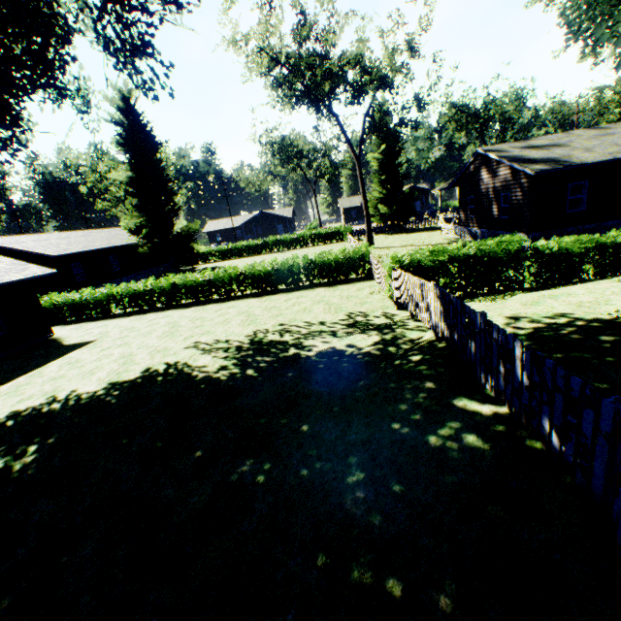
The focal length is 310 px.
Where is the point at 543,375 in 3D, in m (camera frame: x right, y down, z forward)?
(2.74, 0.77, 3.65)

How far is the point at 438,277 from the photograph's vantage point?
12.2 meters

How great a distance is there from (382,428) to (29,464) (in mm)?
7913

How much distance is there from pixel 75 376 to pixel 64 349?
488 centimetres

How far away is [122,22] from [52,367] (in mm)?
13240

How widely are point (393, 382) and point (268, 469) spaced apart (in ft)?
9.30

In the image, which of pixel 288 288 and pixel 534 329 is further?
pixel 288 288

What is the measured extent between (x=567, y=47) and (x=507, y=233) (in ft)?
31.6

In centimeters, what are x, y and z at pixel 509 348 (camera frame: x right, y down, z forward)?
(274, 53, 426)

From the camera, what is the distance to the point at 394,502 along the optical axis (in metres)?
3.64

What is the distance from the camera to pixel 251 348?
11344mm

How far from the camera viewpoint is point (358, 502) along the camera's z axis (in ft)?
12.4

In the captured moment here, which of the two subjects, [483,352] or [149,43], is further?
[149,43]

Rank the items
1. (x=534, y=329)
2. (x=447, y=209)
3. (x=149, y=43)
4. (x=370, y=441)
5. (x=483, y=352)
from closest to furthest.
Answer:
(x=370, y=441) → (x=483, y=352) → (x=534, y=329) → (x=149, y=43) → (x=447, y=209)

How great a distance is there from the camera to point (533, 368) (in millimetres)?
3842

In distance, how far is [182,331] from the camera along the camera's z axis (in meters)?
14.9

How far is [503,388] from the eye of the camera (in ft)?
15.1

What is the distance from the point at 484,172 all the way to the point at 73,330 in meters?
29.4

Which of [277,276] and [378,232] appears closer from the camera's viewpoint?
[277,276]

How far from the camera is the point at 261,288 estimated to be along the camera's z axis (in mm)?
20125

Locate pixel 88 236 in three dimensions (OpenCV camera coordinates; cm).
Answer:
(-2392, -801, 3350)

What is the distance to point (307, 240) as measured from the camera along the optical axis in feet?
144

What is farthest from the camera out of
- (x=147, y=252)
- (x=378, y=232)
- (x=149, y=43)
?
(x=378, y=232)
